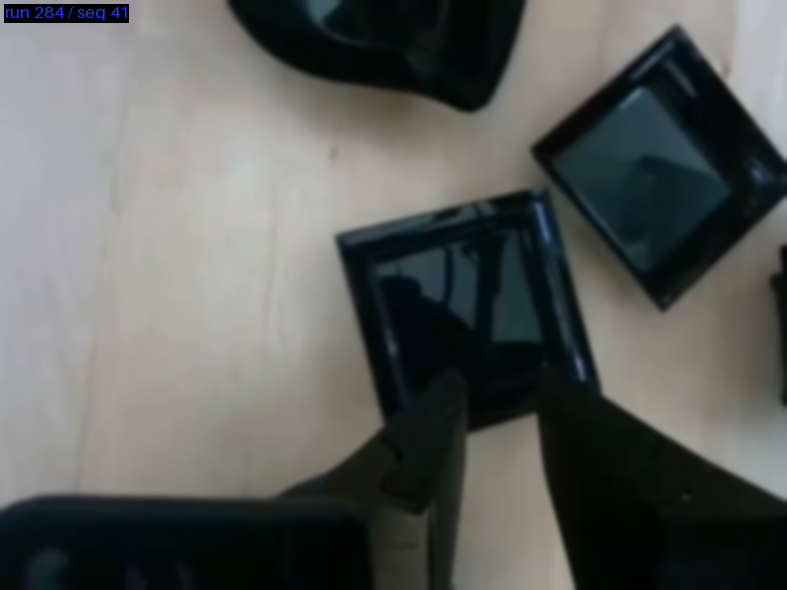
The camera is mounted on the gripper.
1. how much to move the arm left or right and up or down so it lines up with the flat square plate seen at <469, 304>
left by 0 mm, up by 1 mm
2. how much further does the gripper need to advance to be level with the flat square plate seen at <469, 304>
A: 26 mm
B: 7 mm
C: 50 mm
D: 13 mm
C
